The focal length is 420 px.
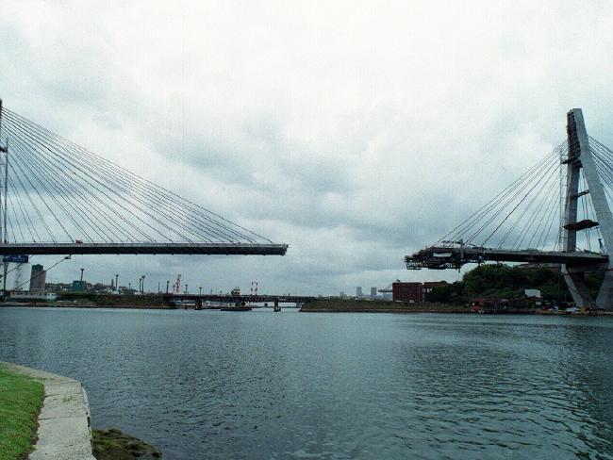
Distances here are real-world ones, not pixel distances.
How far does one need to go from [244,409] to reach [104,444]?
266 inches

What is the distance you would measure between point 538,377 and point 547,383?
5.94 feet

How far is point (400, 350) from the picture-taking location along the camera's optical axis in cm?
3862

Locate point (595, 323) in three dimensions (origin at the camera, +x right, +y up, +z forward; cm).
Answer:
(5462, -1773, 7944)

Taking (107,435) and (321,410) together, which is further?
(321,410)

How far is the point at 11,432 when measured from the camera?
9.66m

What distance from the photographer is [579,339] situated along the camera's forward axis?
48.9 m

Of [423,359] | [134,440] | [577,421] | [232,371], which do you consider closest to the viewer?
[134,440]

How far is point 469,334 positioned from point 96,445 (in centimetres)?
5673

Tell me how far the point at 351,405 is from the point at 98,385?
13363 mm

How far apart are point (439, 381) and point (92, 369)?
2121cm

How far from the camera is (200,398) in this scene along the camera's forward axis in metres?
19.7

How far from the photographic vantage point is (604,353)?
120 feet

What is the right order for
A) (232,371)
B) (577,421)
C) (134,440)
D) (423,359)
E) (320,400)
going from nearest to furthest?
(134,440) < (577,421) < (320,400) < (232,371) < (423,359)

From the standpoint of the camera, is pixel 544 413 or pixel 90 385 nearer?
pixel 544 413

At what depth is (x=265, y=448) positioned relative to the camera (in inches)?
527

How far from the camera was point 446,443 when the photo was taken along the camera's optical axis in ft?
45.3

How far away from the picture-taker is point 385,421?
631 inches

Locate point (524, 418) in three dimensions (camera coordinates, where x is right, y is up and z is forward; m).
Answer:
(8.66, -7.46, 16.67)

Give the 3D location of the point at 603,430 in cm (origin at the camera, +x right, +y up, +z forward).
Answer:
(1062, -718, 1505)

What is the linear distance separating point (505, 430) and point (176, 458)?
11.3 m

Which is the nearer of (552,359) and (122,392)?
(122,392)

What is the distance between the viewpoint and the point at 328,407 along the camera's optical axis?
18062 mm
